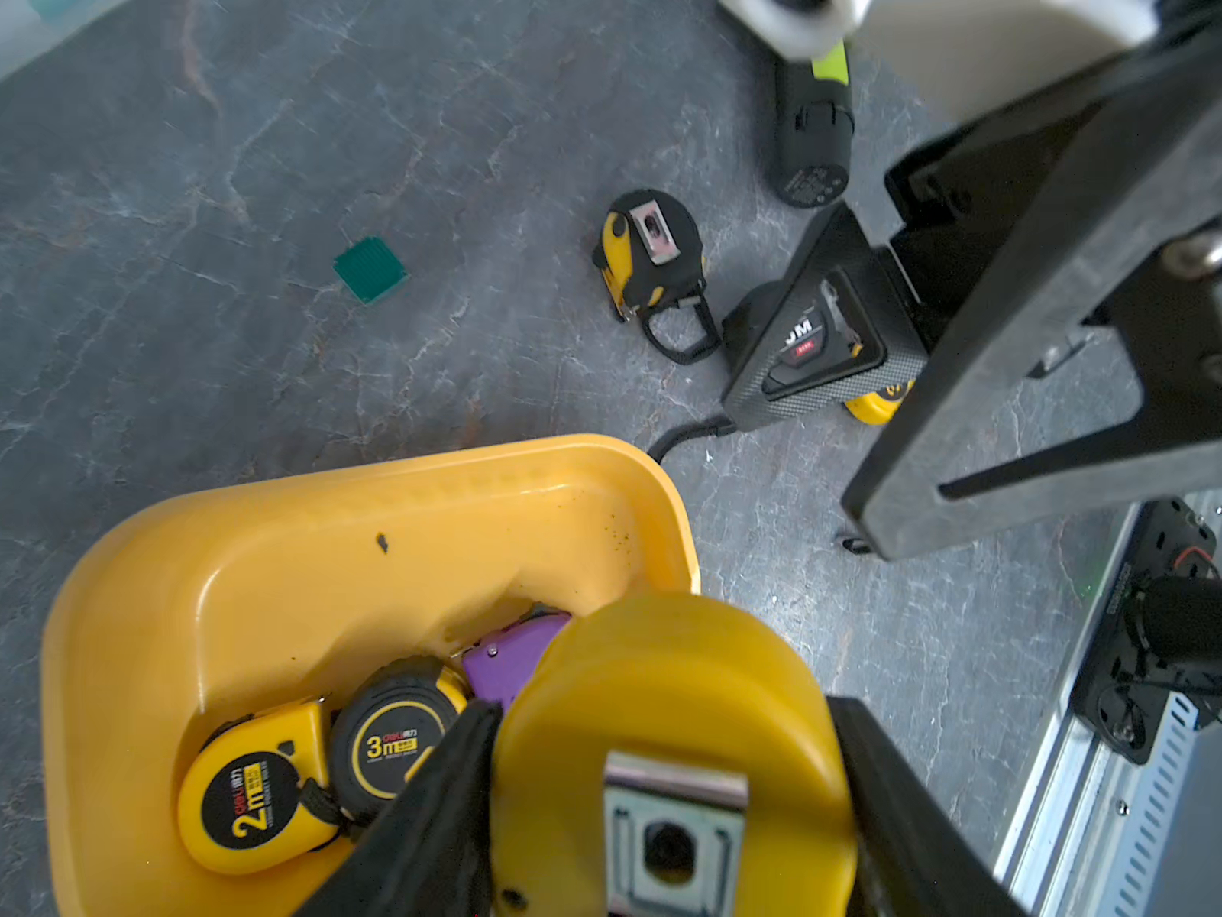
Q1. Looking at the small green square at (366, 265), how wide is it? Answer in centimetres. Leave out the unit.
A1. 2.9

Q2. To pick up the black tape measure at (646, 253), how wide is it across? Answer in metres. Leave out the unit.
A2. 0.058

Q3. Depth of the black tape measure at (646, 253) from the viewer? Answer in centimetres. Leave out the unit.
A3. 30.0

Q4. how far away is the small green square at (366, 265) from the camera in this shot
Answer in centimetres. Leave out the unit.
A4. 28.7

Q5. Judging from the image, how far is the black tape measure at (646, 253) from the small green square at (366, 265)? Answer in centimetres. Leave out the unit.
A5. 15.7

